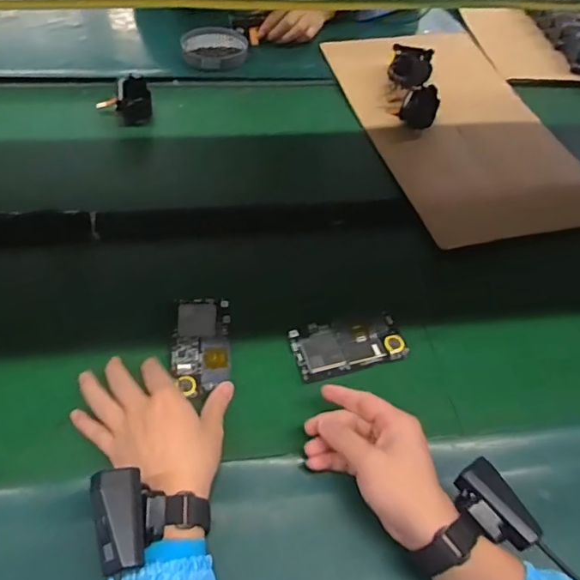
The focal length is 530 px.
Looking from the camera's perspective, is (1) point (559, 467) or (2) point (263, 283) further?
(2) point (263, 283)

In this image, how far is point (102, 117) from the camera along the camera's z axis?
0.790m

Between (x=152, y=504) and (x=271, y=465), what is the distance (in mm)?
133

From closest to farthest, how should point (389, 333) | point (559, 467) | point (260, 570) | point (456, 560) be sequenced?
point (456, 560), point (260, 570), point (559, 467), point (389, 333)

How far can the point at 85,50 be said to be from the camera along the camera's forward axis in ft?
2.930

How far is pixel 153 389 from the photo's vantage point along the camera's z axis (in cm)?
49.2

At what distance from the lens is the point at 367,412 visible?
48.0cm

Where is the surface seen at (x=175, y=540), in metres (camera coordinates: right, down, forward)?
(-0.085, 0.187, 0.391)

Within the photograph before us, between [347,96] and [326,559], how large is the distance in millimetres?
722

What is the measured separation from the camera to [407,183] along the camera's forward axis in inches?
33.19

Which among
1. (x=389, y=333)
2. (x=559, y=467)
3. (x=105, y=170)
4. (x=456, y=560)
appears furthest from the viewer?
(x=105, y=170)

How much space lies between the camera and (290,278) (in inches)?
27.78

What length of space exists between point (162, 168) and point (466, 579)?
2.166 ft

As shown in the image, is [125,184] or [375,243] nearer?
[375,243]

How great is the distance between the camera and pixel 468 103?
91.5 cm

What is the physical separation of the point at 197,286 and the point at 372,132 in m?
0.407

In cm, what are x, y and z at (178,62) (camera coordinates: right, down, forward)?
(-18.7, -37.9, 88.2)

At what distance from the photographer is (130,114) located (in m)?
0.791

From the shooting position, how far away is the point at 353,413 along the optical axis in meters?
0.490

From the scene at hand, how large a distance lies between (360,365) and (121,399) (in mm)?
250

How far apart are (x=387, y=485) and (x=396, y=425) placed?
0.050 meters

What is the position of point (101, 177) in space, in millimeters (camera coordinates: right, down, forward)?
(-284, -170, 793)

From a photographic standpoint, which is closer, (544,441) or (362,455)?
(362,455)
